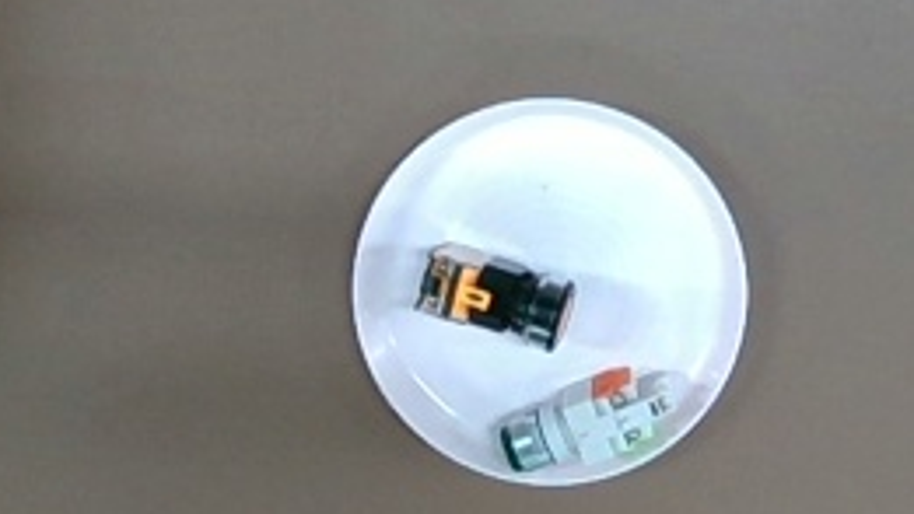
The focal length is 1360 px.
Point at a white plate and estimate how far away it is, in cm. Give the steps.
Position in the image: (562, 187)
Edges: (355, 291), (744, 291)
Size in the image = 744 - 355 = 389 px
Real size ≈ 18.3 cm
Distance = focal length * real size / size in the image = 1360 * 18.3 / 389 = 64.0 cm
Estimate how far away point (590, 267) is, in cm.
64.3
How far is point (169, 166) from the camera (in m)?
0.647
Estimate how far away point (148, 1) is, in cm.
63.6
